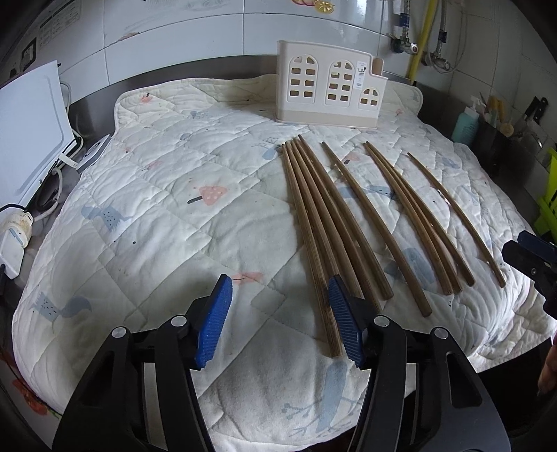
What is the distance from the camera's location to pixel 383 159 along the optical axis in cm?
25.0

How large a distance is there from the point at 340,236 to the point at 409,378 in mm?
120

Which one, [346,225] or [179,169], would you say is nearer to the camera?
[346,225]

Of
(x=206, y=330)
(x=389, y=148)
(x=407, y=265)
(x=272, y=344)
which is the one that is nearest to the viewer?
(x=206, y=330)

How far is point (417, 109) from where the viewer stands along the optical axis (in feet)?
1.523

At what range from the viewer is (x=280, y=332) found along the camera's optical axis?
11.4 centimetres

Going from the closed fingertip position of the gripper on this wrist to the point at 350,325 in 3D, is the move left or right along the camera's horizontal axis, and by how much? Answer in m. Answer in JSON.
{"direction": "right", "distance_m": 0.028}

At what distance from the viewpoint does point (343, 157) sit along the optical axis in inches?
10.07

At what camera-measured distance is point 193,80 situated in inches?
13.51

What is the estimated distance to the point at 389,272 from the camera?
0.470ft

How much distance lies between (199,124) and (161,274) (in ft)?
0.922

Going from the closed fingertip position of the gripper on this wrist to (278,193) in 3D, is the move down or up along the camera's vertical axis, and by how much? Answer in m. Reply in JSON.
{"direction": "up", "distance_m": 0.064}

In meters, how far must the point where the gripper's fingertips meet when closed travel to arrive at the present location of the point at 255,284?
0.018

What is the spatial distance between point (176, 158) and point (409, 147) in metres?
0.365

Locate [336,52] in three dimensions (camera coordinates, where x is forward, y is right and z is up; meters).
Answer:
(0.238, 0.084, 0.260)

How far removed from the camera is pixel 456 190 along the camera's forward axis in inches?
9.02

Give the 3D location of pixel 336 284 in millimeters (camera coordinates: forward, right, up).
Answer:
(107, 29, -31)

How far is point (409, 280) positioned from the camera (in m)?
0.134

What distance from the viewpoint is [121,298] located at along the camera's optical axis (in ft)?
0.379

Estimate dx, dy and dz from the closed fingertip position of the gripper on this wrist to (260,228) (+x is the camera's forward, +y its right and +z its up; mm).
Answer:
(38, -16, 32)

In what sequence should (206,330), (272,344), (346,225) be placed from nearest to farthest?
(206,330), (272,344), (346,225)

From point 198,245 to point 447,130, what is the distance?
2.500ft

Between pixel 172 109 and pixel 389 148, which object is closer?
pixel 389 148

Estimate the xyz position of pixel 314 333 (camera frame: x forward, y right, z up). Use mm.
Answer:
(114, 20, -64)

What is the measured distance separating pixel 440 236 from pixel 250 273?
18.1 cm

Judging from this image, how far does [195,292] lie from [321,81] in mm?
331

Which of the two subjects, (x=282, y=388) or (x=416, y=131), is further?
(x=416, y=131)
